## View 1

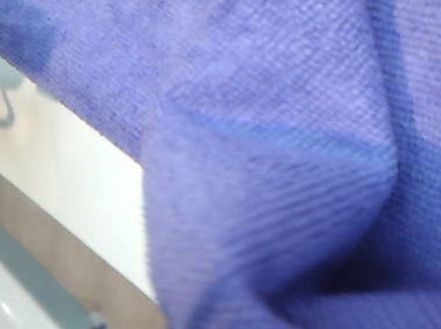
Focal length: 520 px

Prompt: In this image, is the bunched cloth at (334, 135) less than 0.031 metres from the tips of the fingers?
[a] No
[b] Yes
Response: [a] No

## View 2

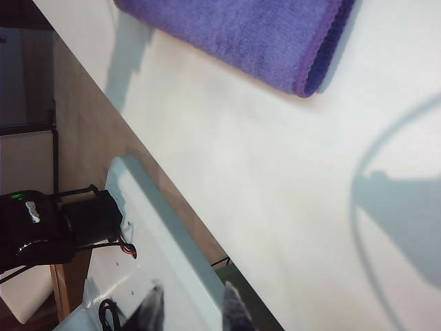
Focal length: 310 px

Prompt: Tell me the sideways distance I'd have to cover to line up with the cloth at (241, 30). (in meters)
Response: right by 0.016 metres

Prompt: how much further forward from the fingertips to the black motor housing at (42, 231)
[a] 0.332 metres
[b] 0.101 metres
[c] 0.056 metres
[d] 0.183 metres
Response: [d] 0.183 metres

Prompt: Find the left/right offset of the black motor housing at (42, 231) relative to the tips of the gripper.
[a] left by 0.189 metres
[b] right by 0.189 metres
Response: [a] left by 0.189 metres

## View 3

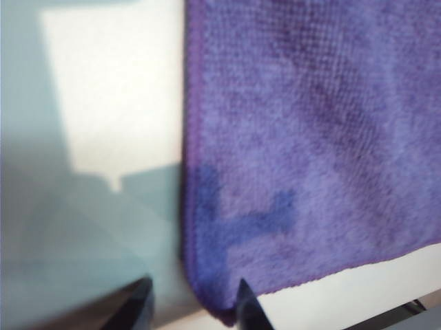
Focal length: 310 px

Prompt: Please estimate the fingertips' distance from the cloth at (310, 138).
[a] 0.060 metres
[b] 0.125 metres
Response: [a] 0.060 metres

